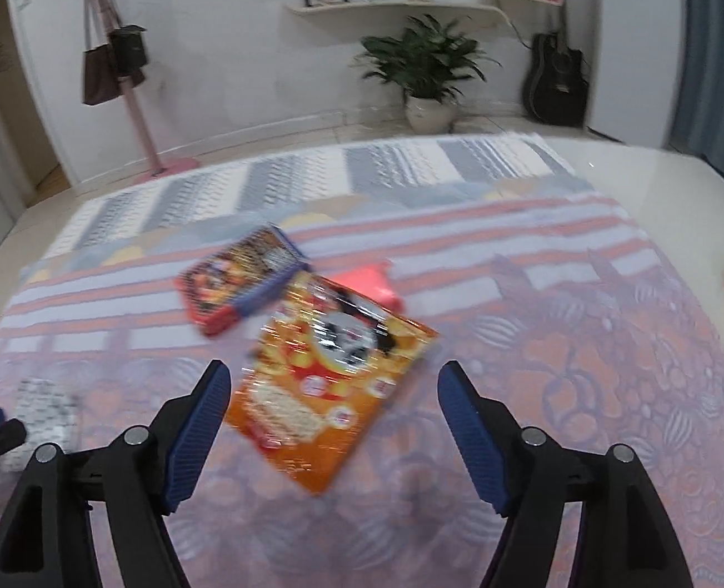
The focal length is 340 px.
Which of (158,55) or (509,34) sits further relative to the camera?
(509,34)

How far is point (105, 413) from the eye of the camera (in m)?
0.18

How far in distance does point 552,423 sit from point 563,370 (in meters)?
0.04

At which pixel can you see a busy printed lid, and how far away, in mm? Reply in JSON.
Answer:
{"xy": [239, 282], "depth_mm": 230}

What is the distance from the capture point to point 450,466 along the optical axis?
0.16 m

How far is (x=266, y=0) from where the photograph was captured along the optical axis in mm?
1006

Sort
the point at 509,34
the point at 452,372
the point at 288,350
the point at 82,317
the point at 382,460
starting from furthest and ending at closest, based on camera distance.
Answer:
1. the point at 509,34
2. the point at 82,317
3. the point at 288,350
4. the point at 382,460
5. the point at 452,372

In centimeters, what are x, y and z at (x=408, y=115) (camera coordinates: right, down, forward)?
(21.0, -75.7, 131.5)

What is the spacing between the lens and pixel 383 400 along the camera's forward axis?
0.567 feet

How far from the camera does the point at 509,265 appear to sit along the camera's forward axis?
0.794ft

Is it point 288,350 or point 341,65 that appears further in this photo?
point 341,65

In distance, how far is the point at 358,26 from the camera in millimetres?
1164

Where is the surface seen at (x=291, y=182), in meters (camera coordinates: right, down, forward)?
(-0.078, -0.126, 0.366)

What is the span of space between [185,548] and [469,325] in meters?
0.22

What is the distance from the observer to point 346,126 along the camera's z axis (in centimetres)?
151.0

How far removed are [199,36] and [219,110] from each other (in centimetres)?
39.7

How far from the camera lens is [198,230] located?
31.0 centimetres
